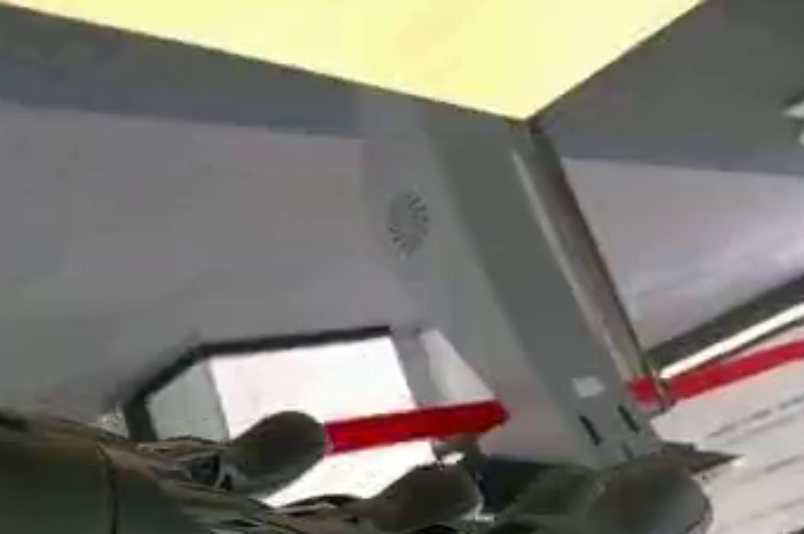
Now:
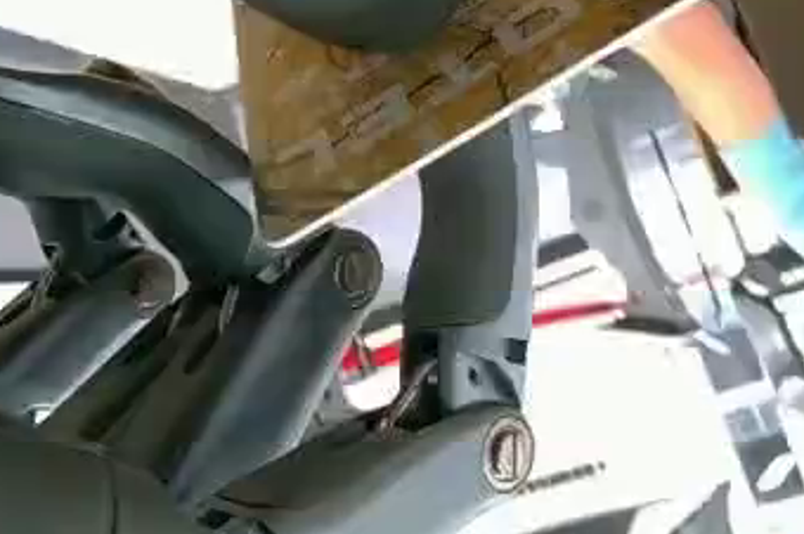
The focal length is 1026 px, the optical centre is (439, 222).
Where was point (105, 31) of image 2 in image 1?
[430, 72]
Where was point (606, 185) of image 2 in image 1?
out of view
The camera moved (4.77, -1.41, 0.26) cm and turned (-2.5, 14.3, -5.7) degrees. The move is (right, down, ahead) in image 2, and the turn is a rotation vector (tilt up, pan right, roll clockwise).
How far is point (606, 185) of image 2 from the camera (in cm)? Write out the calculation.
Same point in image 1: out of view, so can't triangulate
Depth: about 360.5 cm
